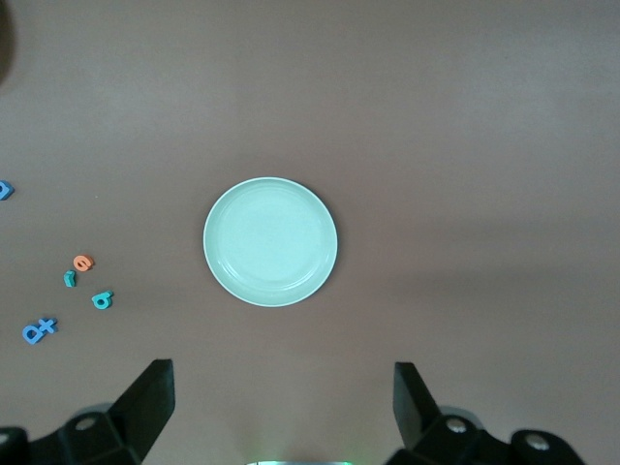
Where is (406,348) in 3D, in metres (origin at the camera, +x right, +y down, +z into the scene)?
(0.155, 0.189, 0.618)

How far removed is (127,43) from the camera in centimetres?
52.1

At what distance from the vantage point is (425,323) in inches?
23.90

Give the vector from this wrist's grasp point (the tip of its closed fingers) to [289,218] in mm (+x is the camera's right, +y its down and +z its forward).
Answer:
(-24, -83, 403)

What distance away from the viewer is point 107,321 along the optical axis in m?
0.62

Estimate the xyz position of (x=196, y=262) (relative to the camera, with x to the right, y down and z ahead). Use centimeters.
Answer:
(-18.4, 4.4, 59.2)

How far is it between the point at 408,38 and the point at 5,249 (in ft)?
2.28

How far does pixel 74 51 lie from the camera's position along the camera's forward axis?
526 millimetres

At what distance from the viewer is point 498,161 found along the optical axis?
54.6 cm

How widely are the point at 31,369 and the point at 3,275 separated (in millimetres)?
173

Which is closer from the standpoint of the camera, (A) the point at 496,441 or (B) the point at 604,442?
(A) the point at 496,441

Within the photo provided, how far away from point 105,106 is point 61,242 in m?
0.23

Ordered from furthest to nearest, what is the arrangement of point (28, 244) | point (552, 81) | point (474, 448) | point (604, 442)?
point (604, 442)
point (28, 244)
point (552, 81)
point (474, 448)

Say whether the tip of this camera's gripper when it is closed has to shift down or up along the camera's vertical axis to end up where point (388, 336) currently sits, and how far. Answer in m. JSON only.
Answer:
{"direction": "down", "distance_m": 0.109}

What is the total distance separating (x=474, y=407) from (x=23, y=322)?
78.0 centimetres

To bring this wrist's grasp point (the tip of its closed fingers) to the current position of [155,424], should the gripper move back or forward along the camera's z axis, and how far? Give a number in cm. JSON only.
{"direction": "back", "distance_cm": 3.3}

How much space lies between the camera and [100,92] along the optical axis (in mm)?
537

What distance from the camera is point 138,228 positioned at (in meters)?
0.58

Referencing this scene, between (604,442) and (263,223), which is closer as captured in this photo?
(263,223)

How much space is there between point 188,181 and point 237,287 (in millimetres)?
178

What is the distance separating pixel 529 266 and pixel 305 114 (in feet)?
1.36

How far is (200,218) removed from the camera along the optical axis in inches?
22.68

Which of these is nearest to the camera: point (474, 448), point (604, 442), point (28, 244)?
point (474, 448)

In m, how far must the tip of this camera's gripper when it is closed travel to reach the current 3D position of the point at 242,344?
0.49

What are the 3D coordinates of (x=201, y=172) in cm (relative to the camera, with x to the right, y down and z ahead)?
(-16.5, -9.1, 56.0)

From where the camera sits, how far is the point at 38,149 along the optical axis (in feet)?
1.83

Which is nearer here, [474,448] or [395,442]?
[474,448]
